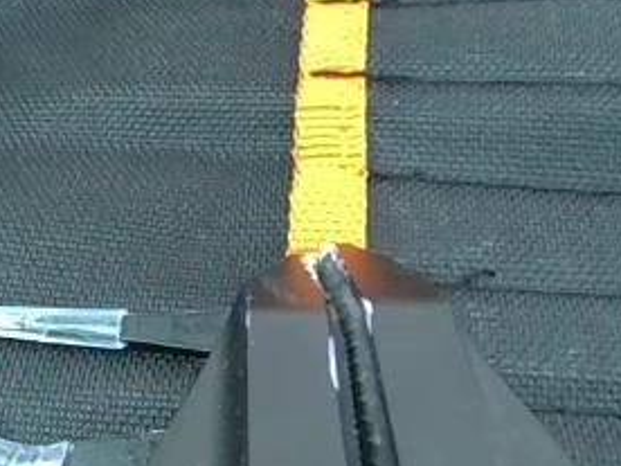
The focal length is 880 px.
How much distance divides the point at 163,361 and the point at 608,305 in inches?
2.07

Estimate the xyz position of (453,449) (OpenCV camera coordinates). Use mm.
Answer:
(10, 15, 65)

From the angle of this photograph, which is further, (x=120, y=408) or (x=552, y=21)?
(x=552, y=21)

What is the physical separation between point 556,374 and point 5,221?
0.071 meters

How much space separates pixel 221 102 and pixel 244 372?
64 millimetres

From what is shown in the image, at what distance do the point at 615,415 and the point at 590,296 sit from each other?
0.59 inches

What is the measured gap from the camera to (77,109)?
0.127 m

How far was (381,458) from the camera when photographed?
0.064 metres

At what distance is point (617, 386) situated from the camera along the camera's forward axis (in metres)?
0.100

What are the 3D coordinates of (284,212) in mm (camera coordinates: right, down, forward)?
(-3, -3, 116)

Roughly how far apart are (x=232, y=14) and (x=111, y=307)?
55mm

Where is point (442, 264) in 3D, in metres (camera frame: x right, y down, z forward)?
(0.016, 0.004, 0.110)

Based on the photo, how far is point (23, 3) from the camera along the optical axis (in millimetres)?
140

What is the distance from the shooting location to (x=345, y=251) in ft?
0.309

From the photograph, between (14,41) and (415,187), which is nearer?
(415,187)

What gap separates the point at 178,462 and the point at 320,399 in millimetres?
12

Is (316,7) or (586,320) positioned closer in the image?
(586,320)

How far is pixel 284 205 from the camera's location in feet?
0.382

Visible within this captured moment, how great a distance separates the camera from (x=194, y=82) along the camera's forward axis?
0.423 ft

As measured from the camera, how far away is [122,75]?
0.131m

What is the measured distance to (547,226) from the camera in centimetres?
11.3
